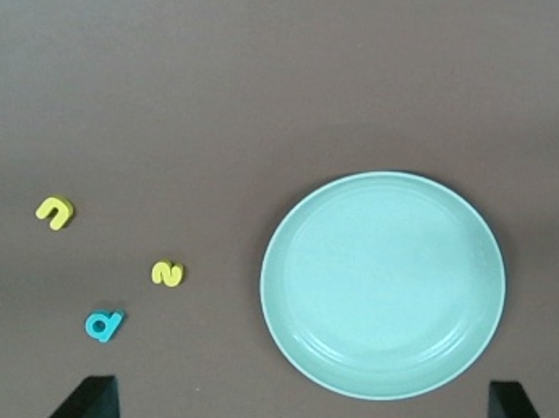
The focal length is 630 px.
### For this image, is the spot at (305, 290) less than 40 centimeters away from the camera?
No.

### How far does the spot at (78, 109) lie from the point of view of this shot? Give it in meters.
0.520 meters.

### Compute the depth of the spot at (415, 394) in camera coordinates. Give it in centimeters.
52.7 centimeters.

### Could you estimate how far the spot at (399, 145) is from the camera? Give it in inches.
19.5 inches.

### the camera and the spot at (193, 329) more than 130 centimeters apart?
No.

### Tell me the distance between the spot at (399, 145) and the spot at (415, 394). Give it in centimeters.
21.0 centimeters.

